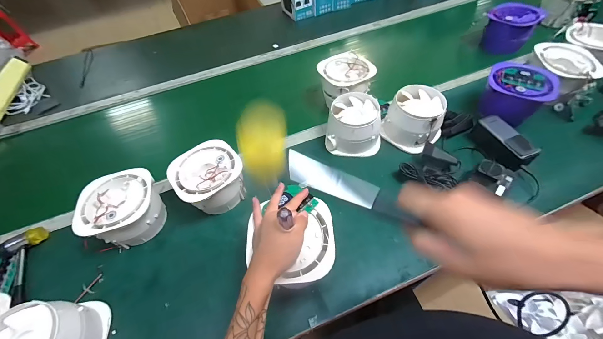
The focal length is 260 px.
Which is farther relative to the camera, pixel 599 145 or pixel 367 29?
pixel 367 29

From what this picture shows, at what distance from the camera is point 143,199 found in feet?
1.646

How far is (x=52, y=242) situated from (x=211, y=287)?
0.373m

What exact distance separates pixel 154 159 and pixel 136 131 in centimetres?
16.0

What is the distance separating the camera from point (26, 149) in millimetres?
832

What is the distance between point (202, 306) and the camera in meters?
0.467

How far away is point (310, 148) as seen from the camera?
2.183ft

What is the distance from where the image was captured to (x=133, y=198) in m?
0.511

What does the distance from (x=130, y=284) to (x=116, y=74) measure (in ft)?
2.915

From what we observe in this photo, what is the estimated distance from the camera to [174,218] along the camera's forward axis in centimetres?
57.7

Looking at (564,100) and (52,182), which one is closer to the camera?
(564,100)

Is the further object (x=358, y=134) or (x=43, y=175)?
(x=43, y=175)

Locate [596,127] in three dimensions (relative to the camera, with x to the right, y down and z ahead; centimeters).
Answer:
(69.2, -9.9, 61.0)

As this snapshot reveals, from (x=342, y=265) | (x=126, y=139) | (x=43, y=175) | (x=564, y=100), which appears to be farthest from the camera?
(x=126, y=139)

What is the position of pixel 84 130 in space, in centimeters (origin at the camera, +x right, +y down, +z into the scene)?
(-88.9, -16.1, 106.6)

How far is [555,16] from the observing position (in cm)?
88.9

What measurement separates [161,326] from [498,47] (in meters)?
1.186

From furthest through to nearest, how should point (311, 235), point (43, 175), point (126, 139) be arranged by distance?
point (126, 139) → point (43, 175) → point (311, 235)

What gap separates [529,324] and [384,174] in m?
0.568

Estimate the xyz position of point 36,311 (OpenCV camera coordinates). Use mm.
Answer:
(-395, 213, 388)

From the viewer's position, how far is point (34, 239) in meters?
0.545

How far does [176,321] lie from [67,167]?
2.913 feet

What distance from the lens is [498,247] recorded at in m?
0.184
